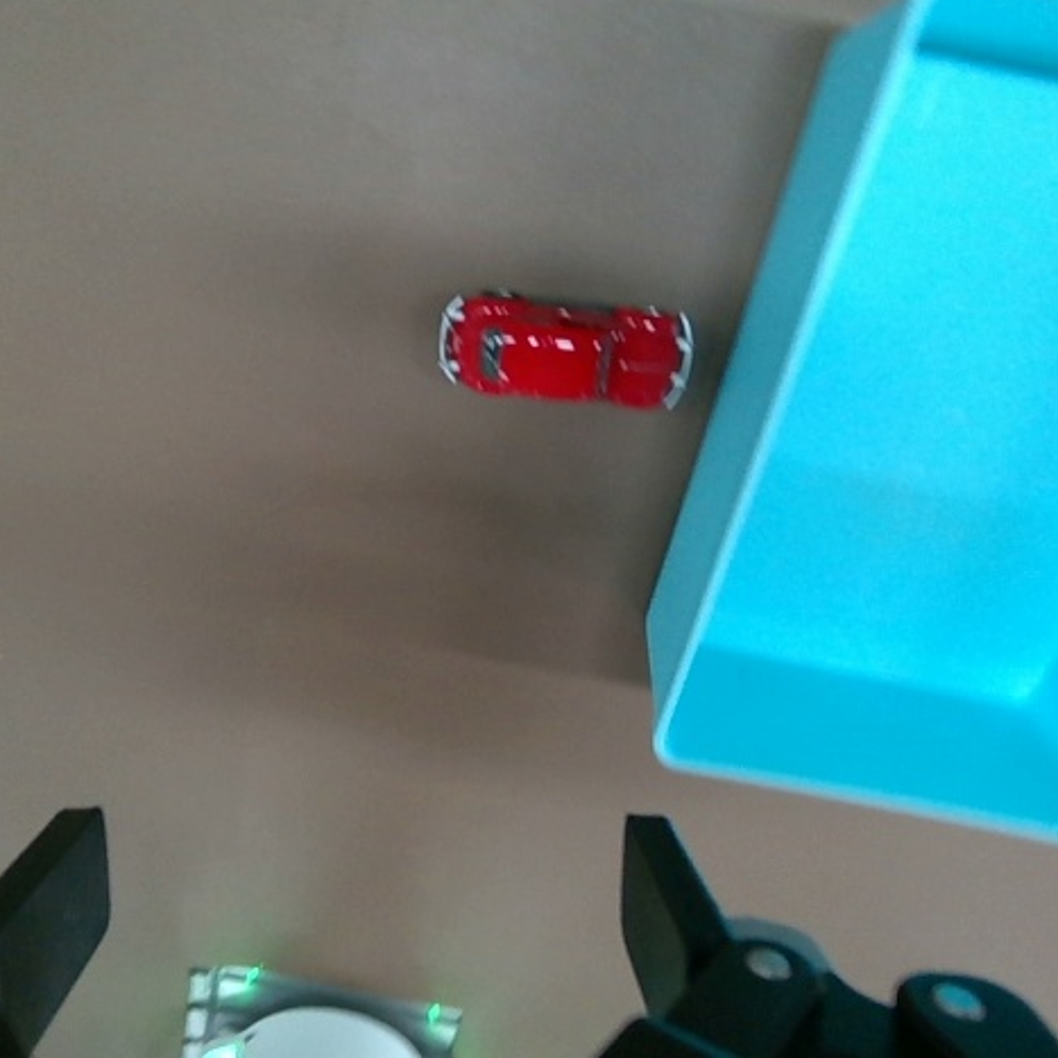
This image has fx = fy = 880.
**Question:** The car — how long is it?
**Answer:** 0.117 m.

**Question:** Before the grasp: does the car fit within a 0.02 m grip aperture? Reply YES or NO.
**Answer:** NO.

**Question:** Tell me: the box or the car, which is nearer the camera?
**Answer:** The car.

